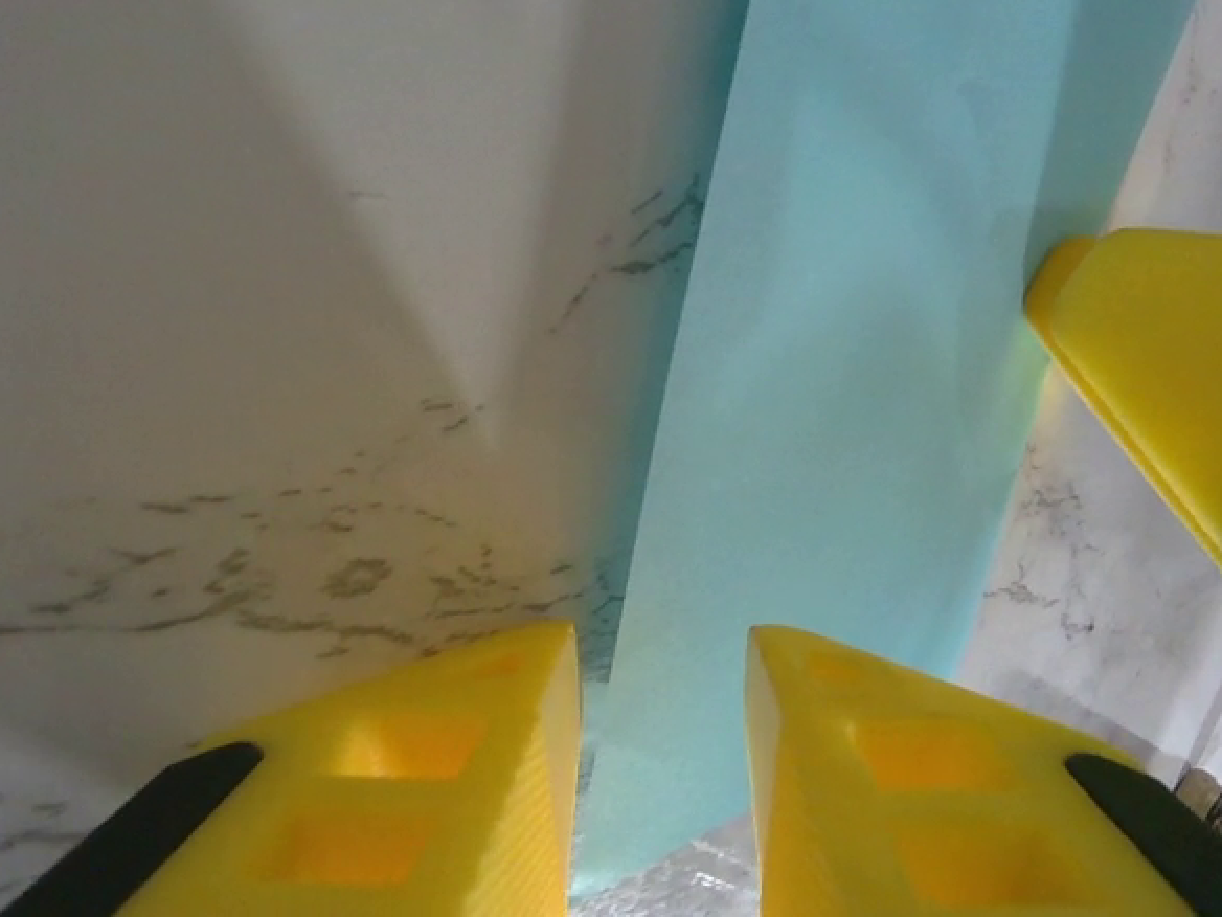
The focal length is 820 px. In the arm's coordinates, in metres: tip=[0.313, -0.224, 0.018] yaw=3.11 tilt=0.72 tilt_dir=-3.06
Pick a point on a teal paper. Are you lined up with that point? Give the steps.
Teal paper: at (948, 74)
Where the gripper would land if lowered vertically: (625, 633)
Offset right in the picture ≈ 0.052 m
Offset up in the picture ≈ 0.063 m
Picture right, in the arm's axes = (cos(yaw), sin(yaw)) = (cos(3.11), sin(3.11)) = (-1.000, 0.032)
Picture up, in the arm's axes = (-sin(yaw), cos(yaw)) = (-0.032, -1.000)
Move = offset right × picture right + offset up × picture up = 0.052 × (-1.000, 0.032) + 0.063 × (-0.032, -1.000) = (-0.054, -0.061) m
New position = tip + move = (0.313, -0.224) + (-0.054, -0.061) = (0.259, -0.285) m
Length of the move = √((-0.054)² + (-0.061)²) = 0.081 m
Lined up (within 0.02 m)? 0.081 ≥ 0.02, so no
